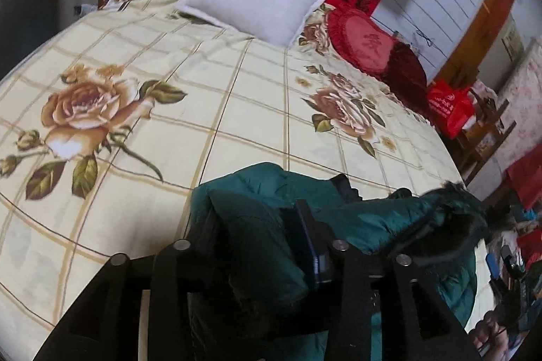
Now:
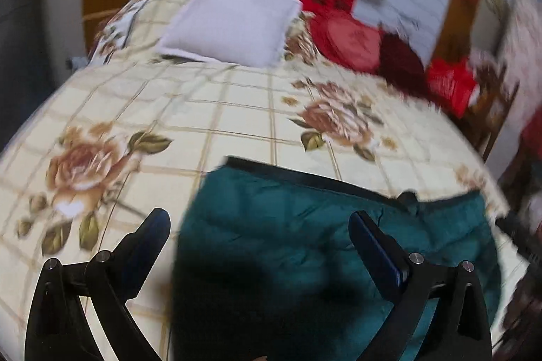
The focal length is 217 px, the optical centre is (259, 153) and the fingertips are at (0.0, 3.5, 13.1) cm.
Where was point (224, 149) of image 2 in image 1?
[238, 112]
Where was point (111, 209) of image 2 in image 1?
[114, 154]
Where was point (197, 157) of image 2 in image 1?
[212, 115]
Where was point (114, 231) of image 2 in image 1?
[115, 177]
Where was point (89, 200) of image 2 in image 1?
[89, 142]
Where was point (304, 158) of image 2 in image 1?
[314, 137]
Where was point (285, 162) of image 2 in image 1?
[296, 138]
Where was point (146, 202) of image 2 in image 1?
[154, 151]
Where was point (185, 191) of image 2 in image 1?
[197, 145]
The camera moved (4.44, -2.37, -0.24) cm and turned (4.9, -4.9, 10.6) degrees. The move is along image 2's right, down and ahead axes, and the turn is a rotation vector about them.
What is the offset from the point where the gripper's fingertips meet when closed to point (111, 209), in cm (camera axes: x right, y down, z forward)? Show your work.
Same point in image 1: (114, 154)
Lens distortion: too large to triangulate
Depth ~ 22.4 cm
Right of the camera ~ -18.9 cm
Down from the camera ~ 7.2 cm
Offset = (right, down, depth) - fingertips = (-18.9, 7.2, 22.4) - (0.0, 3.5, 13.1) = (-18.9, 3.7, 9.3) cm
Between the fingers? no
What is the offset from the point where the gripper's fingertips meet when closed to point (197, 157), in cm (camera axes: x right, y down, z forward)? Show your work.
Same point in image 1: (212, 115)
Lens distortion: small
With the camera's turn undone = (212, 115) rotated by (-4.9, 4.9, -10.6) degrees = (227, 142)
Parallax in x = 227 - 197 = 30 px
Pixels from centre = 227 - 259 = -32 px
Depth = (focal length * move right - pixels from centre * move ahead) / parallax = (217 * 4.44 - (-32) * (-0.24)) / 30 = (963.48 - 7.68) / 30 = 955.8 / 30 = 31.9 cm
Right of the camera ~ -9.3 cm
Down from the camera ~ 0.6 cm
Offset = (right, down, depth) - fingertips = (-9.3, 0.6, 31.9) - (0.0, 3.5, 13.1) = (-9.3, -2.9, 18.8) cm
Between the fingers? no
